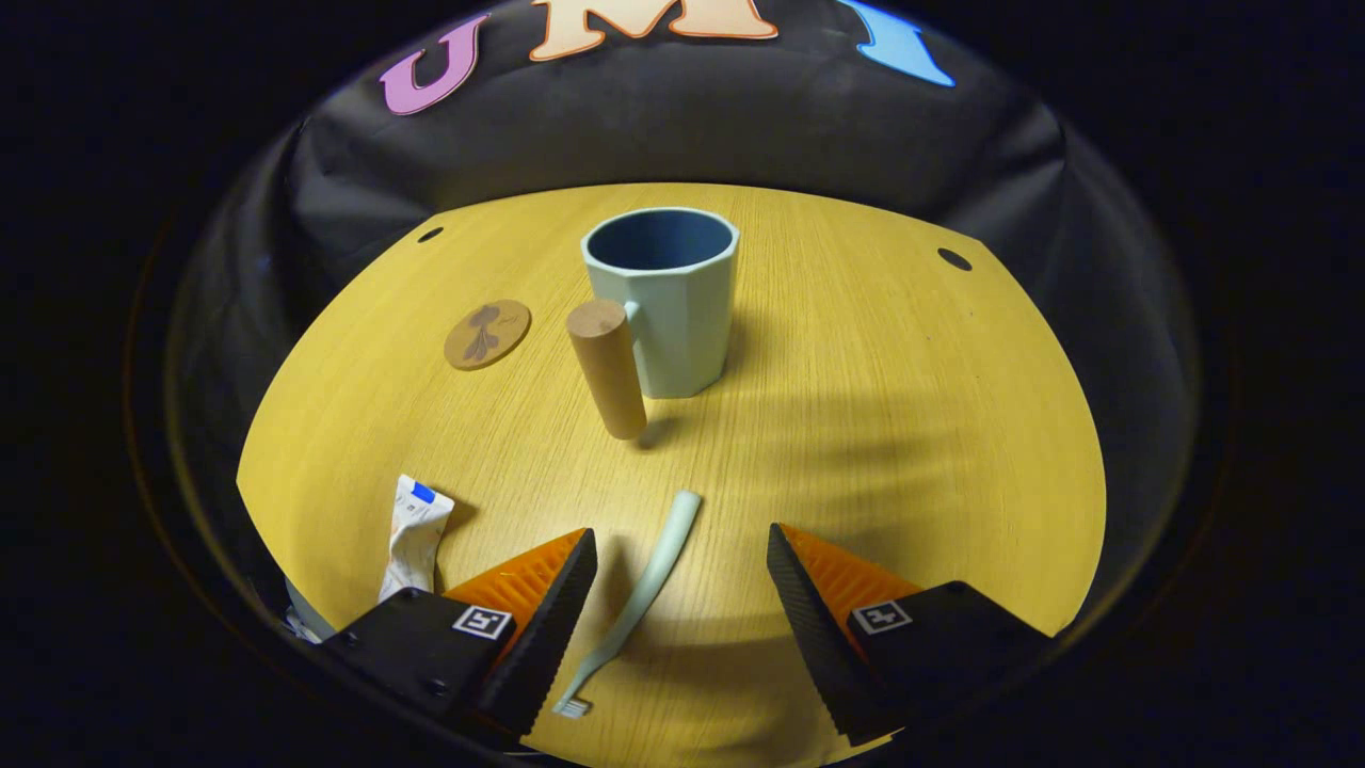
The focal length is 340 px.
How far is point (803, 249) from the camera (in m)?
0.317
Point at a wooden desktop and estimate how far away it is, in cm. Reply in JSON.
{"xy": [905, 426], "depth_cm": 18.9}
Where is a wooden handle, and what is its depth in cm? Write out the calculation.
Location: (608, 367)
Edge pixels: (585, 379), (634, 362)
Apparent size = √((634 - 585)² + (379 - 362)²) = 52 px
Physical size ≈ 2.0 cm
Depth = focal length × physical size / apparent size = 340 × 2.0 / 52 = 13.1 cm
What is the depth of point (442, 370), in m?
0.228
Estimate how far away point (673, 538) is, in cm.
15.1
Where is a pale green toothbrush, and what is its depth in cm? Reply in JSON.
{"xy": [639, 593], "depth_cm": 13.4}
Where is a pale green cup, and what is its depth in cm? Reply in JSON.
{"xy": [670, 299], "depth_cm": 13.9}
